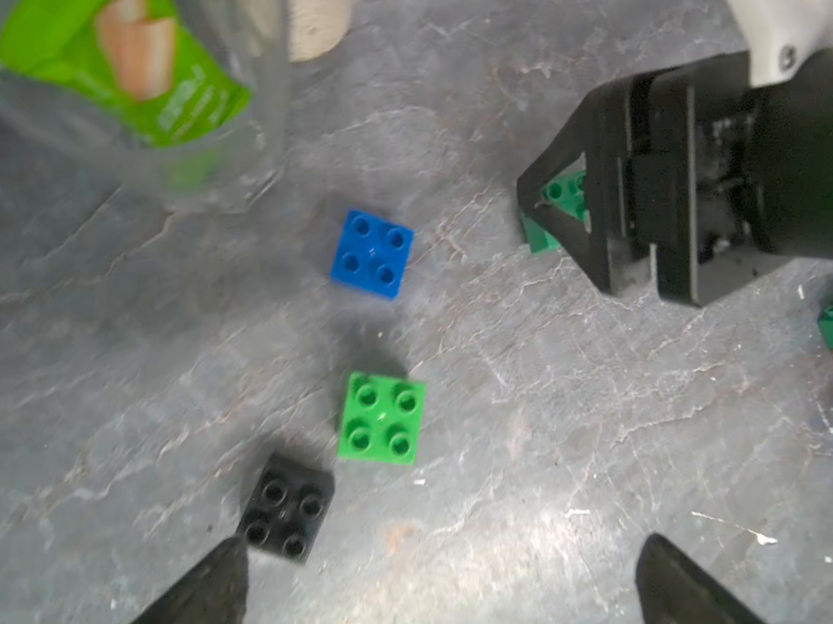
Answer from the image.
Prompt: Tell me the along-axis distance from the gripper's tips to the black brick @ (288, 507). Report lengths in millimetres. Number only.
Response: 65

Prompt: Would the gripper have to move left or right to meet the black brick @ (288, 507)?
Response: left

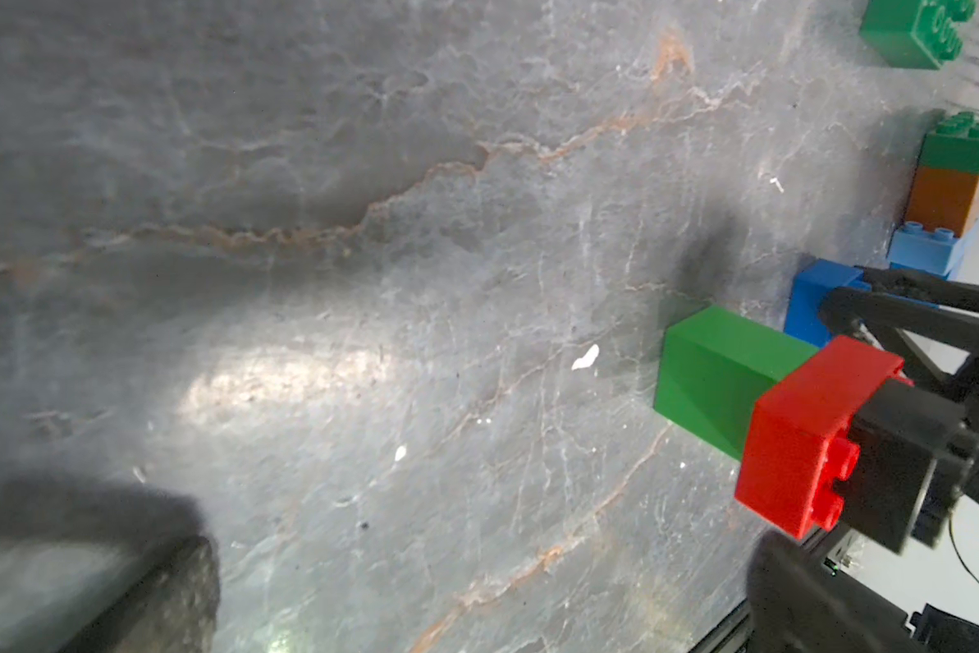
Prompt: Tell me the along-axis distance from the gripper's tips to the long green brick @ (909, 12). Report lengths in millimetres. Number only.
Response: 172

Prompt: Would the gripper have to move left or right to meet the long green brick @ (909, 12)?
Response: right

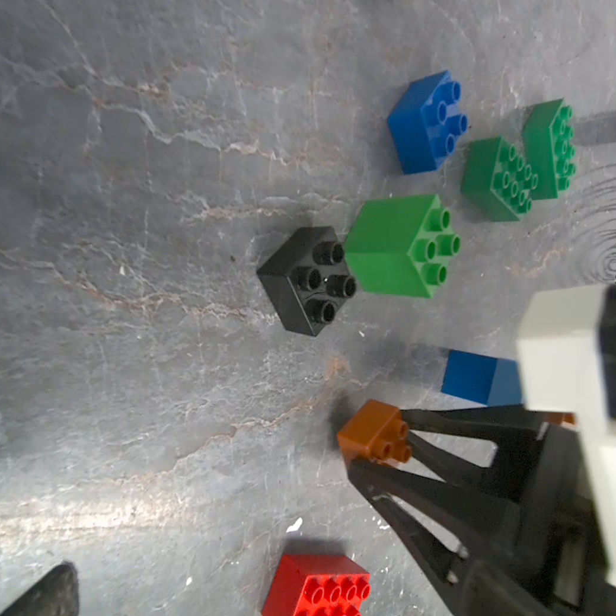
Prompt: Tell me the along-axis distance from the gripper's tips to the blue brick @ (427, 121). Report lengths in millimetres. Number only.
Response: 159

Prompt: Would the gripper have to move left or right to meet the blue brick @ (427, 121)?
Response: right

